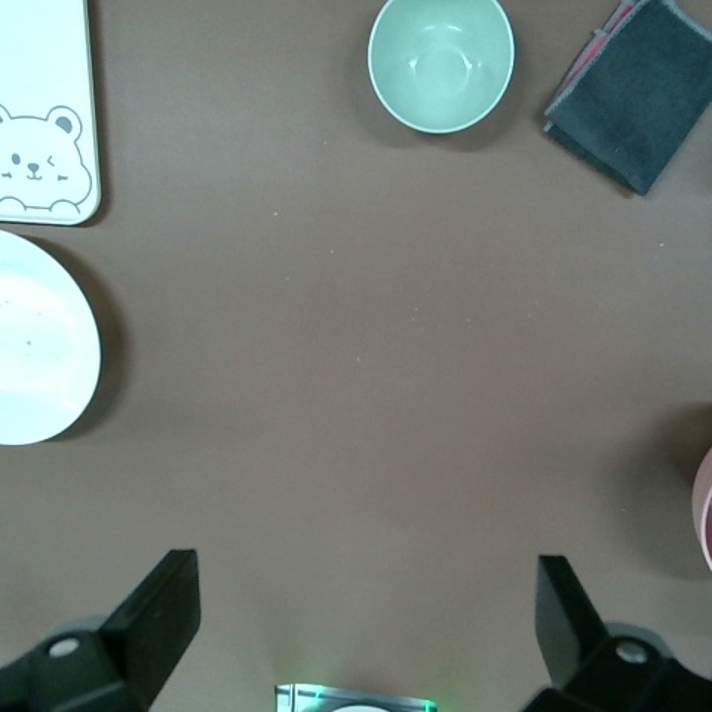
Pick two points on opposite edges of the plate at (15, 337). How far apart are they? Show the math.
Real span ≈ 21.9 cm
Edges: (16, 236), (16, 444)
Apparent span = 444 − 236 = 208 px
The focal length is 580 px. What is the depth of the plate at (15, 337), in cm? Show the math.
Distance from the camera = focal length × real span ÷ apparent span = 580 × 21.9 ÷ 208 = 61.1 cm
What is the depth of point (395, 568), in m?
0.642
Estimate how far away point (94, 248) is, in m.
0.583
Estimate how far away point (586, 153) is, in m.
0.520
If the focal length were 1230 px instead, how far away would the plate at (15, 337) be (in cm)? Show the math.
Distance from the camera = focal length × real span ÷ apparent span = 1230 × 21.9 ÷ 208 = 129.5 cm
